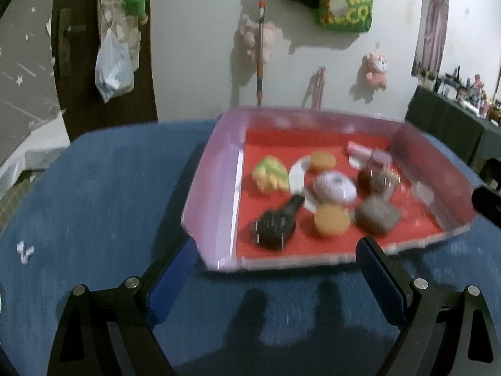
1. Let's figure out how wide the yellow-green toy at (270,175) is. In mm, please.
41
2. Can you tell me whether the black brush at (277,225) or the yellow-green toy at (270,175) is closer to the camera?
black brush
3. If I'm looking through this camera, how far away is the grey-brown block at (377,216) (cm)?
20.8
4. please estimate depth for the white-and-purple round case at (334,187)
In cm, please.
23.4
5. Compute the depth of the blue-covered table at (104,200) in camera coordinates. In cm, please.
21.8
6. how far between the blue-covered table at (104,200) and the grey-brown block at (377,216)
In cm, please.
33.9
